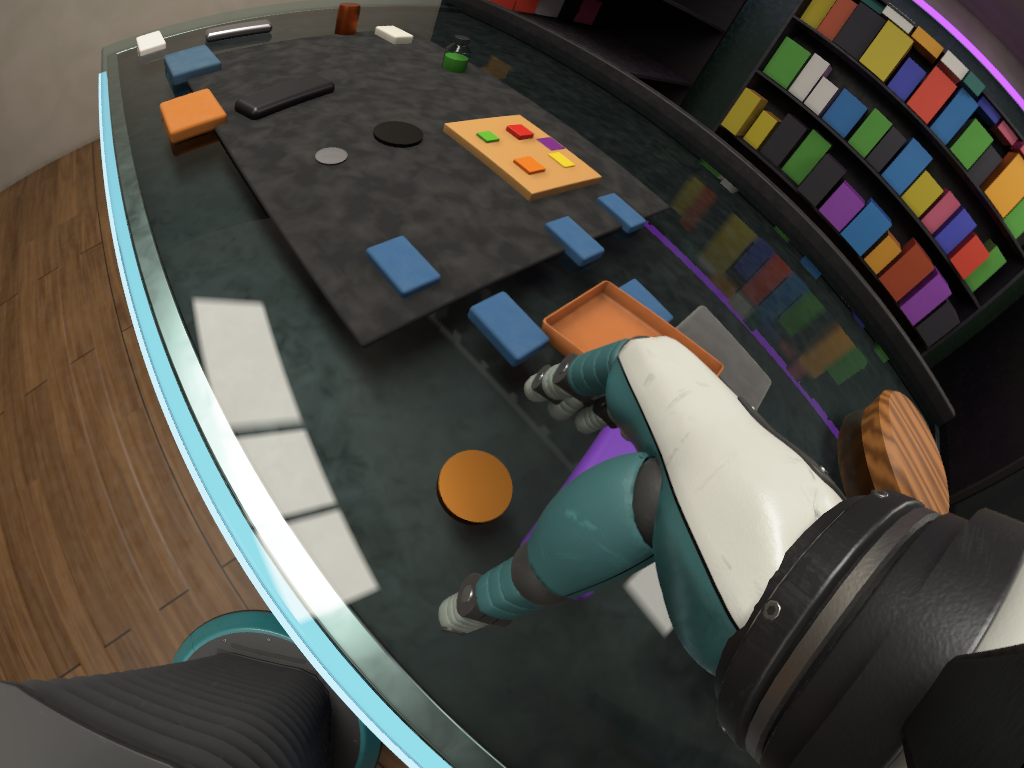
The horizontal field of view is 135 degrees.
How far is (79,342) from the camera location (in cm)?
109.0

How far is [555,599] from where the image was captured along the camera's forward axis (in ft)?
0.38

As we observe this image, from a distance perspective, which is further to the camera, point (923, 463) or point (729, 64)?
point (729, 64)

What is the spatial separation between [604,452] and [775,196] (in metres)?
1.35

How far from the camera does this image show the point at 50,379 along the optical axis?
978 mm

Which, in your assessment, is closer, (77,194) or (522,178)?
(522,178)

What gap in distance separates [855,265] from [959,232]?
103.4 cm

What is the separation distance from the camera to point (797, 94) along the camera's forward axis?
7.236 feet

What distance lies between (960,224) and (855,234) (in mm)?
885

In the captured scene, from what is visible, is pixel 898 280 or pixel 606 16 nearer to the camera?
pixel 898 280

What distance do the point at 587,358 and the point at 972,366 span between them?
151.11 inches

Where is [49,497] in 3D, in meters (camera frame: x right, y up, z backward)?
(-1.536, -0.377, -0.817)

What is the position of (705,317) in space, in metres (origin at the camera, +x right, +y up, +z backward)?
(0.312, 0.107, -0.650)

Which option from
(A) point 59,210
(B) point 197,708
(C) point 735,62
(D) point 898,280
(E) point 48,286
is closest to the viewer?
(B) point 197,708

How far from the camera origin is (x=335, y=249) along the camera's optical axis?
52.7cm

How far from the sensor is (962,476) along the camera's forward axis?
1478 mm

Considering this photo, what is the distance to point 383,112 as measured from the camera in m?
0.75

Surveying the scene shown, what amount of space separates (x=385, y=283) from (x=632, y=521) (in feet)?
1.63

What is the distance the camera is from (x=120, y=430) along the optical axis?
103.7 centimetres

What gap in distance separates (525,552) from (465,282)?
0.49m

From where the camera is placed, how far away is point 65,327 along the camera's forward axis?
1.08 meters

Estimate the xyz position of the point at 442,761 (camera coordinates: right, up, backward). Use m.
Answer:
(-0.079, -0.427, -0.358)

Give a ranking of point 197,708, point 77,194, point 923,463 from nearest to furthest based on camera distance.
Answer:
point 197,708, point 923,463, point 77,194
